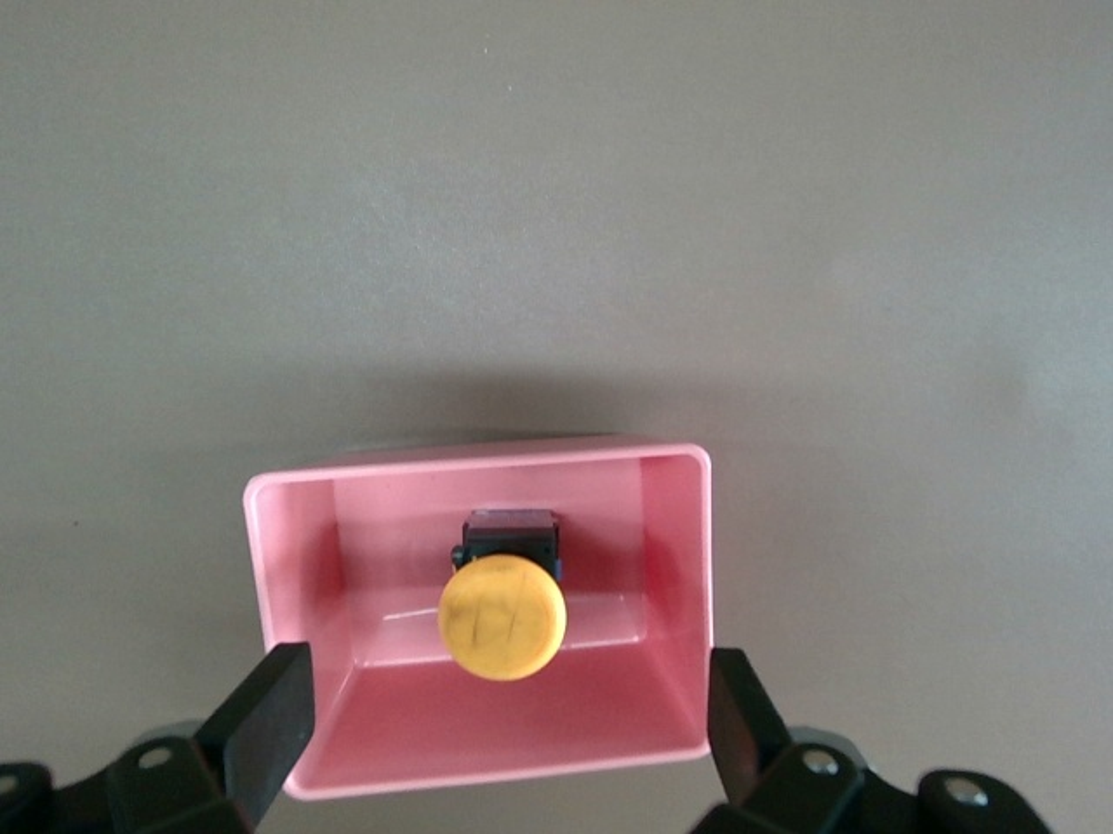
<question>How much is the width of the yellow button?</question>
<answer>roughly 3.8 centimetres</answer>
<question>Need the closer of the pink bin and the yellow button to the camera.</question>
<answer>the yellow button</answer>
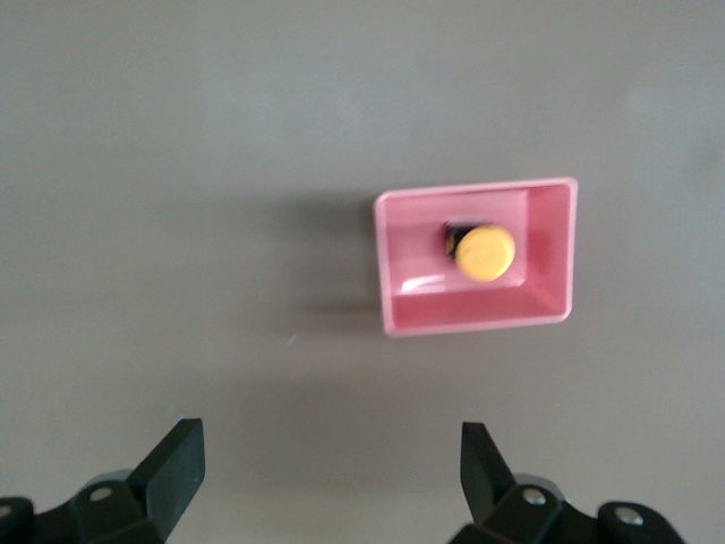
<question>Need the closer of the yellow button and the pink bin to the camera.</question>
<answer>the yellow button</answer>
